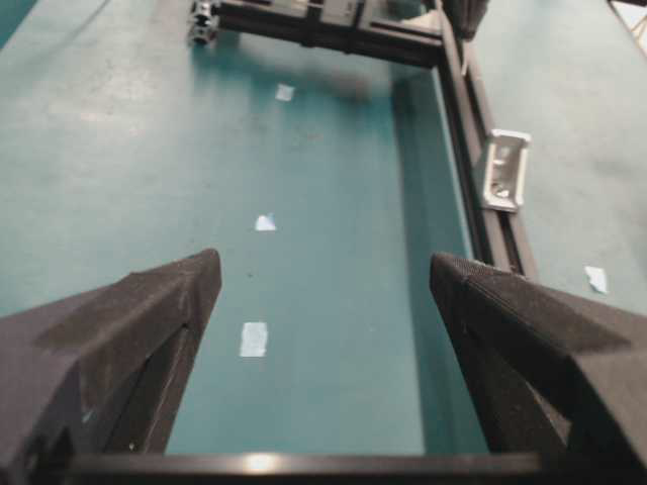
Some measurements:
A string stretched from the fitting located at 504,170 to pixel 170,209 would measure 16.8 centimeters.
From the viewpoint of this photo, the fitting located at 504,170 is 31.9 centimeters away.
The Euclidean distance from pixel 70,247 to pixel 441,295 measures 19.5 centimeters.
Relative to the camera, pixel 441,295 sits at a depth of 16.0 centimeters.
